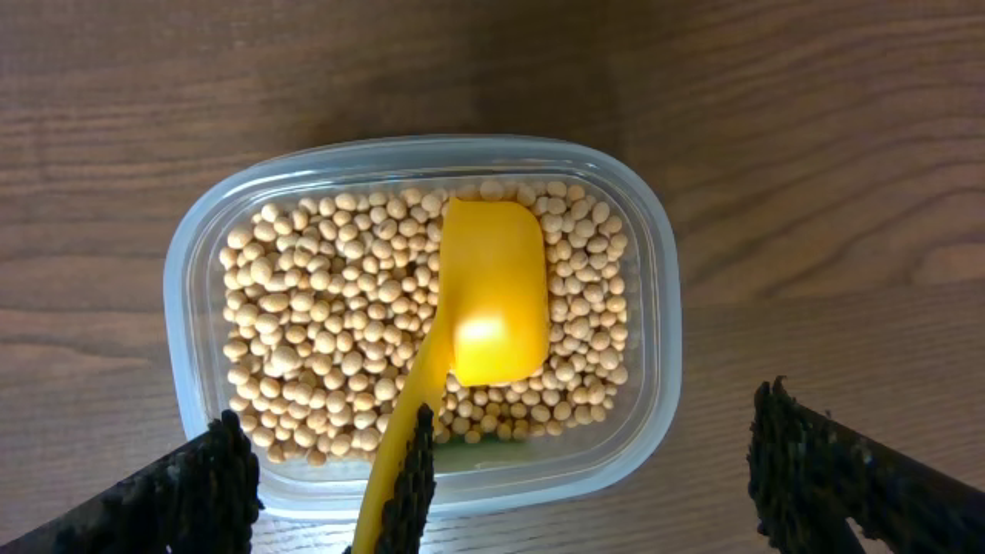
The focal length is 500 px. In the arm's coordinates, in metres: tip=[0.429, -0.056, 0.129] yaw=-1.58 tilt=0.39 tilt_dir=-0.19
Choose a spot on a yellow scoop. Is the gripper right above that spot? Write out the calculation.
Yellow scoop: pixel (487, 337)
Spot straight below the gripper: (473, 376)
Offset right in the picture ≈ 0.004 m
Offset up in the picture ≈ 0.013 m
Picture right, in the arm's axes = (cos(yaw), sin(yaw)) = (cos(-1.58), sin(-1.58)) = (-0.009, -1.000)
Picture up, in the arm's axes = (-sin(yaw), cos(yaw)) = (1.000, -0.009)
Move = offset right · picture right + offset up · picture up = 0.004 · (-0.009, -1.000) + 0.013 · (1.000, -0.009) = (0.013, -0.004) m
Goal = tip + move = (0.429, -0.056) + (0.013, -0.004) = (0.442, -0.060) m
Distance to move = √(0.013² + (-0.004)²) = 0.014 m
Lined up (within 0.02 m)? 0.014 < 0.02, so yes
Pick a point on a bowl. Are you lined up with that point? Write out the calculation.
Bowl: pixel (497, 476)
Spot straight below the gripper: (473, 376)
Offset right in the picture ≈ 0.009 m
Offset up in the picture ≈ -0.036 m
Picture right, in the arm's axes = (cos(yaw), sin(yaw)) = (cos(-1.58), sin(-1.58)) = (-0.009, -1.000)
Picture up, in the arm's axes = (-sin(yaw), cos(yaw)) = (1.000, -0.009)
Move = offset right · picture right + offset up · picture up = 0.009 · (-0.009, -1.000) + (-0.036) · (1.000, -0.009) = (-0.036, -0.009) m
Goal = tip + move = (0.429, -0.056) + (-0.036, -0.009) = (0.393, -0.065) m
Distance to move = √((-0.036)² + (-0.009)²) = 0.037 m
Lined up (within 0.02 m)? 0.037 ≥ 0.02, so no
